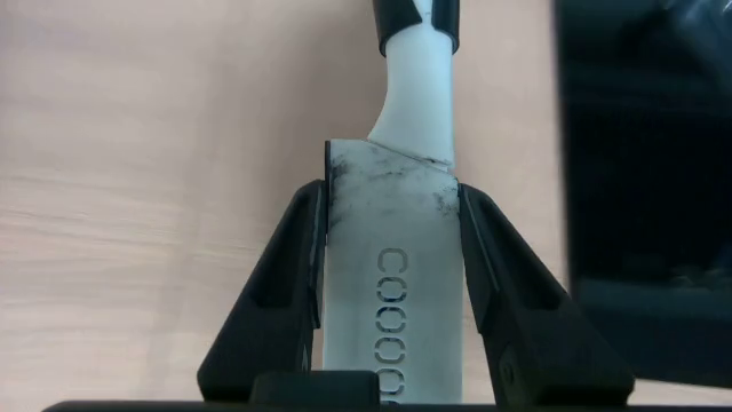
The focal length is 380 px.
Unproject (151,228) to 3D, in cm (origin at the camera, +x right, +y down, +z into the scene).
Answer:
(-12.4, 1.3, 21.5)

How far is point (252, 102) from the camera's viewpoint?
24.6cm

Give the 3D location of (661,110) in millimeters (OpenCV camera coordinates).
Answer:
(201, -64, 249)

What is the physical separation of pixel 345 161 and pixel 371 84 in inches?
5.35

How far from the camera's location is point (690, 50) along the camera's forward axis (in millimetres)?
259

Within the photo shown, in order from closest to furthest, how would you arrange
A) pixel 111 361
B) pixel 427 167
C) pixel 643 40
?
1. pixel 427 167
2. pixel 111 361
3. pixel 643 40

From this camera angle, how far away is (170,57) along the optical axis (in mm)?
254

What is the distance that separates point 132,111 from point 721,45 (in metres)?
0.40

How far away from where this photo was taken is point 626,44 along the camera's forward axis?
261 mm

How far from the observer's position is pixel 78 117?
236 mm

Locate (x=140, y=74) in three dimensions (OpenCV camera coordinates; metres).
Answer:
(-0.151, -0.088, 0.248)

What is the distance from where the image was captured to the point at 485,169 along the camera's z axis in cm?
23.2

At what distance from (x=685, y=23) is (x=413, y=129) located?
0.851 feet

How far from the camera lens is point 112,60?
25.1 centimetres

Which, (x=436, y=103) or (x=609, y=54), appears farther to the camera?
(x=609, y=54)

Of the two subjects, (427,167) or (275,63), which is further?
(275,63)

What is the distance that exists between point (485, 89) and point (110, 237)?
0.826 ft

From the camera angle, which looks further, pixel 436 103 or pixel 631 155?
pixel 631 155

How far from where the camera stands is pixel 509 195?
0.23 m

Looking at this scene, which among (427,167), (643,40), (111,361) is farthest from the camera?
(643,40)

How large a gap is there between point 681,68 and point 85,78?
1.337ft

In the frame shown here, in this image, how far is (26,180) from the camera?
0.725ft

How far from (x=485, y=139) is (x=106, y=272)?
0.782ft
